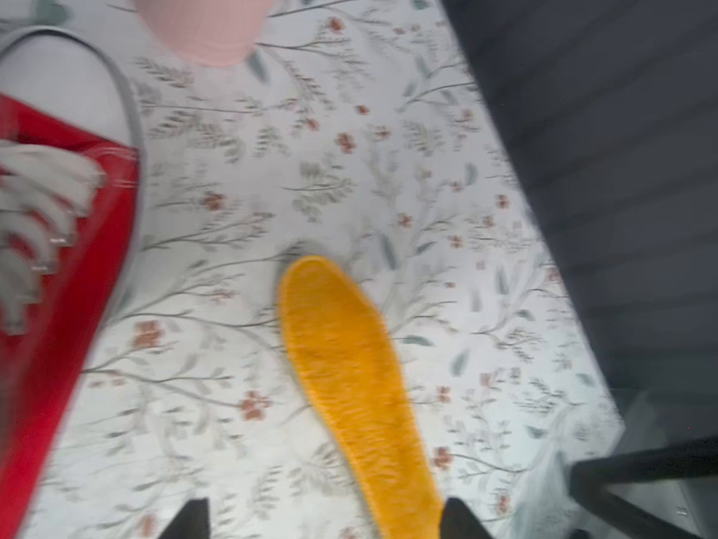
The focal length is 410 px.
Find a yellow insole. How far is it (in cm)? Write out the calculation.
Pixel: (343, 359)
Endpoints: (336, 439), (410, 405)
Size in pixels = √((410 − 336)² + (439 − 405)²) = 81 px
Physical size ≈ 5.9 cm
Depth = focal length × physical size ÷ size in pixels = 410 × 5.9 ÷ 81 = 29.9 cm
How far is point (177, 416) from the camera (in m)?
0.233
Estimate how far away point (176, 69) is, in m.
0.274
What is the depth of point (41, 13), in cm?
23.7
